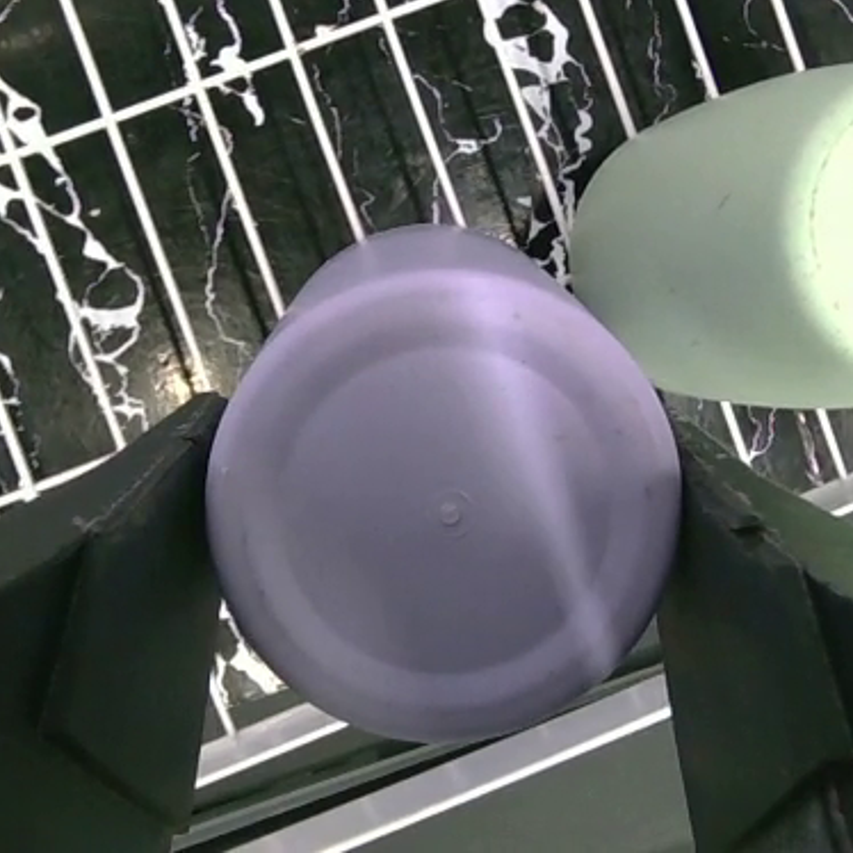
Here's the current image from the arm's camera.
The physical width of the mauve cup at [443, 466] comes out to 6 cm.
